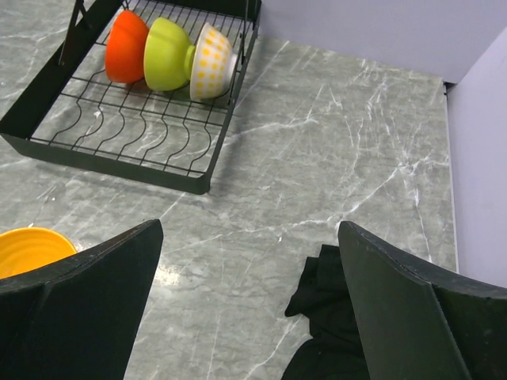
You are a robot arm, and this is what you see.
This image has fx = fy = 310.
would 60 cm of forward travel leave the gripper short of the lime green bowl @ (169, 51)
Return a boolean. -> false
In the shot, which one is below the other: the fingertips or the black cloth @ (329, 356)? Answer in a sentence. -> The black cloth @ (329, 356) appears below the fingertips in the shot.
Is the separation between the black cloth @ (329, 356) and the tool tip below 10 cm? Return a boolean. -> false
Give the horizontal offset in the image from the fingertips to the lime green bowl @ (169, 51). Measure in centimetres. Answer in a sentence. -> Centering the tool tip on the lime green bowl @ (169, 51) calls for a sideways translation of 13.0 cm left.
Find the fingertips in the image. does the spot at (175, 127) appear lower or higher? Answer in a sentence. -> In the image, the spot at (175, 127) appears higher than the fingertips.
